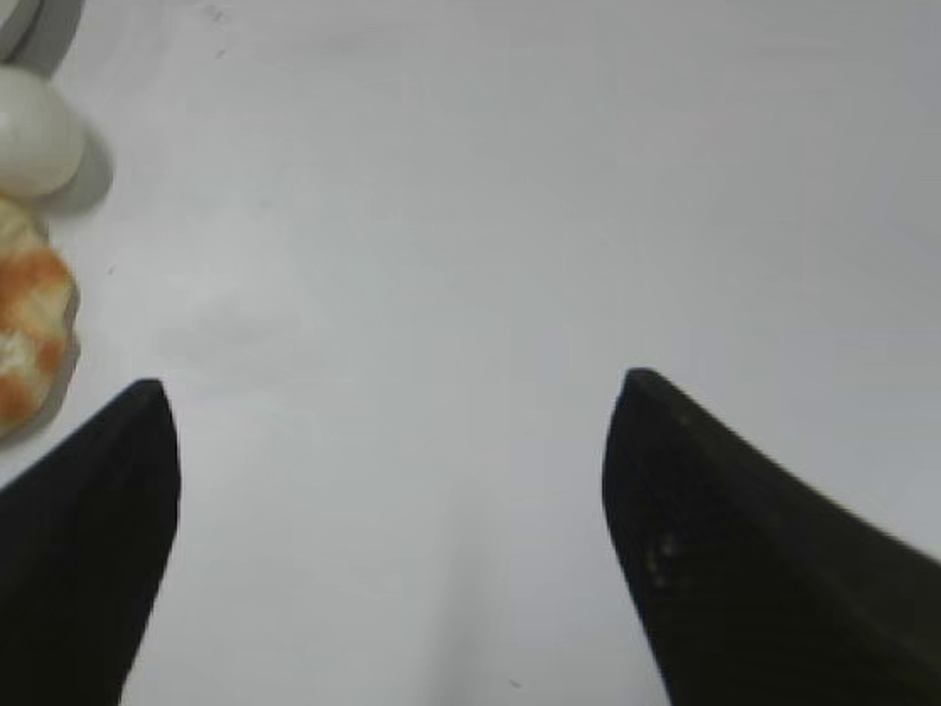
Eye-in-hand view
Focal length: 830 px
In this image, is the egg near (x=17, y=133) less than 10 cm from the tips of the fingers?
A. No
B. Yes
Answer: A
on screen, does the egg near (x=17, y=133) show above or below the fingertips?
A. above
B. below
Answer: A
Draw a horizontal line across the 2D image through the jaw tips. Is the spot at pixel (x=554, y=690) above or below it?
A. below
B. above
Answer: A
